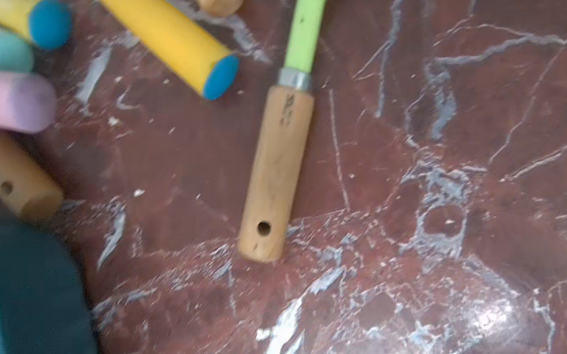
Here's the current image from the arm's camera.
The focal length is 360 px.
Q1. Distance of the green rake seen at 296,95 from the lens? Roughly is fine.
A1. 17 centimetres

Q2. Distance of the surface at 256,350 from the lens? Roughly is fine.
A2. 20 centimetres

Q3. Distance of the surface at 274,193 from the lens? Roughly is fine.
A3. 18 centimetres

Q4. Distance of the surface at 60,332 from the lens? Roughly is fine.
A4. 18 centimetres

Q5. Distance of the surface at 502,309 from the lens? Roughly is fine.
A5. 18 centimetres

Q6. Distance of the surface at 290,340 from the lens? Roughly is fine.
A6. 20 centimetres

